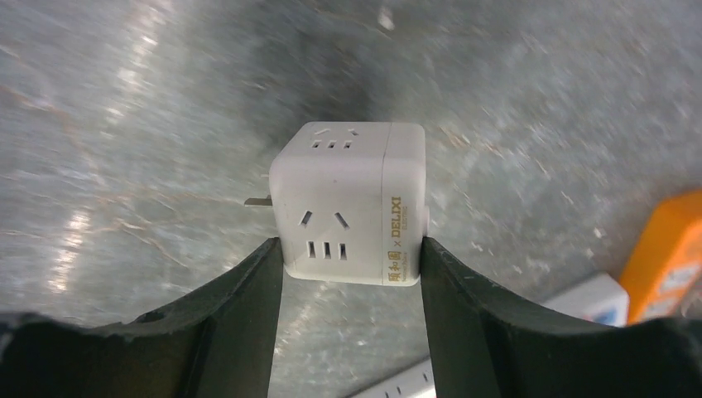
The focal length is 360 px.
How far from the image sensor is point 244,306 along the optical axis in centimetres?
8.9

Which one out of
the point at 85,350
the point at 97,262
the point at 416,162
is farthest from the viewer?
the point at 97,262

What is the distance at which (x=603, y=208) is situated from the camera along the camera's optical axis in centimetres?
28.9

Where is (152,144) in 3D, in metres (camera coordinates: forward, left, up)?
(0.170, 0.097, 0.026)

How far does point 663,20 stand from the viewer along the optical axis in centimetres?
20.0

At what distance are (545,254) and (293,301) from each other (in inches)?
8.44

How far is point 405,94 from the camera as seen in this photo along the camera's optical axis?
18.7cm

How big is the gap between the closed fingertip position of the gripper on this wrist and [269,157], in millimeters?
72

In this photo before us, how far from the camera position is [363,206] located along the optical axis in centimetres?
12.8

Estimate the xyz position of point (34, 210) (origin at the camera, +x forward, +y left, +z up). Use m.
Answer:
(0.174, 0.158, -0.005)

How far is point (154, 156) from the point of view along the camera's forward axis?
0.173 metres

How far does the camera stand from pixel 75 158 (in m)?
0.165

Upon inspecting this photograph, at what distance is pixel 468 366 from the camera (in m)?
0.083

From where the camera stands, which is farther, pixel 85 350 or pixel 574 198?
pixel 574 198

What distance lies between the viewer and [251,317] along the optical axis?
9.4 centimetres

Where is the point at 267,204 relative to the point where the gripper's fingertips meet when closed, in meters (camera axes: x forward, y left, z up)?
(0.048, 0.047, 0.016)

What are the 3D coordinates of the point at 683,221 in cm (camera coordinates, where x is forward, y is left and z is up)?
(28.7, -26.4, -1.8)

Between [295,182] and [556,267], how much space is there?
0.945 feet

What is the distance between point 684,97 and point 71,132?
35.9 centimetres

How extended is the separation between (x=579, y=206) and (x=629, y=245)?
103 mm

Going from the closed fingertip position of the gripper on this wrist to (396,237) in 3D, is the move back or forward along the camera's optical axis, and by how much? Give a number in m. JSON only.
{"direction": "back", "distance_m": 0.018}

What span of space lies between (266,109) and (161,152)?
5.5 centimetres

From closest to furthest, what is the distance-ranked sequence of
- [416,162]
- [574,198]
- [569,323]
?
[569,323] → [416,162] → [574,198]

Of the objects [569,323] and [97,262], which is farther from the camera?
[97,262]

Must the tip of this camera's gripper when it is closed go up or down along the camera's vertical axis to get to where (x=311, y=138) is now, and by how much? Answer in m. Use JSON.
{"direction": "up", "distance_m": 0.044}

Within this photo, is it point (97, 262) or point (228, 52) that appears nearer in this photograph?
point (228, 52)

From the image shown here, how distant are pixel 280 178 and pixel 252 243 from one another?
102 millimetres
